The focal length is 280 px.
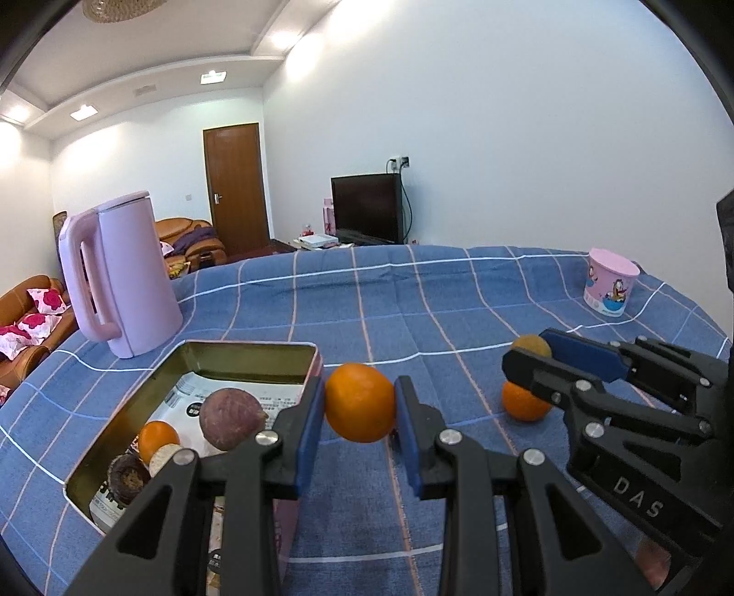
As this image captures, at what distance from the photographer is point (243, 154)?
3497 mm

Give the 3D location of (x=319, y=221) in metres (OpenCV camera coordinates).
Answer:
(-0.407, -0.952, 2.767)

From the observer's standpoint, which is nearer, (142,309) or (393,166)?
(142,309)

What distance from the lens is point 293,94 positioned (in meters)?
2.433

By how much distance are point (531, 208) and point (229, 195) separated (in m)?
3.977

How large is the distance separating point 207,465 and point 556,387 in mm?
130

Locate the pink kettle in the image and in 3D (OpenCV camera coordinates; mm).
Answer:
[120,275], at (-303, -48, 259)

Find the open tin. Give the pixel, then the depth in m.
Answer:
(257, 350), 0.235 m

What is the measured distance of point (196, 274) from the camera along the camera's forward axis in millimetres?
421

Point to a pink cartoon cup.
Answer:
[610,286]

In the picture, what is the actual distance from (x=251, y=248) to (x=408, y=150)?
330.3 cm

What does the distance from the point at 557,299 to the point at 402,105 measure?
161.7 centimetres

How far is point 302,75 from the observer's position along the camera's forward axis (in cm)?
216.0

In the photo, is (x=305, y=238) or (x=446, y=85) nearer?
(x=446, y=85)

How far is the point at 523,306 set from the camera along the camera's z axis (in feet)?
1.185

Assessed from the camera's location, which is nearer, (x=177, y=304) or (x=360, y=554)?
(x=360, y=554)

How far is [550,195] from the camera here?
0.901 metres

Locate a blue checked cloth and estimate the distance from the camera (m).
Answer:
(413, 298), 0.384 m

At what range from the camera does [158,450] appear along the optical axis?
13.9 centimetres

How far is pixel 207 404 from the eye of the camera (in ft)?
0.534

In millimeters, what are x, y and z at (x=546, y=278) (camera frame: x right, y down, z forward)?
(314, -59, 394)
